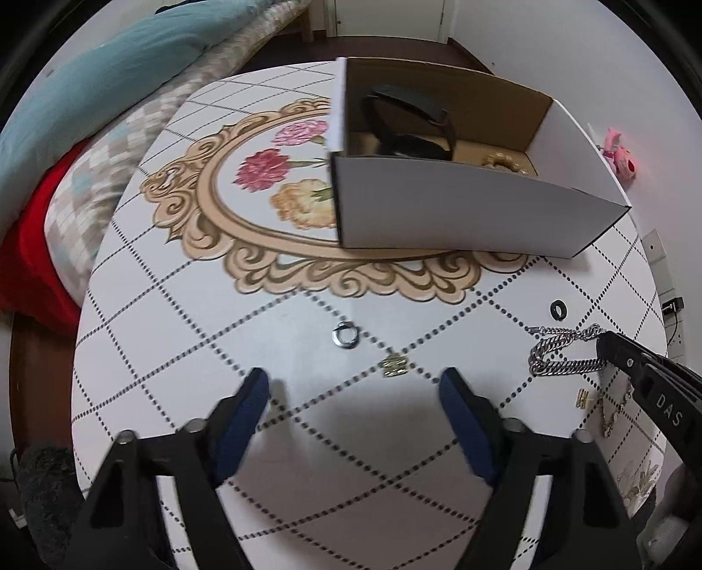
From the camera's viewpoint, the closer of the spot at pixel x=287, y=157 and the spot at pixel x=274, y=309 is the spot at pixel x=274, y=309.
Measured point to point, the spot at pixel x=298, y=480 and the spot at pixel x=186, y=393 are 80 mm apart.
From where the picture was taken, the spot at pixel x=290, y=488 is about 112 mm away.
The camera's distance to the spot at pixel x=474, y=207 comes out to 116 mm.
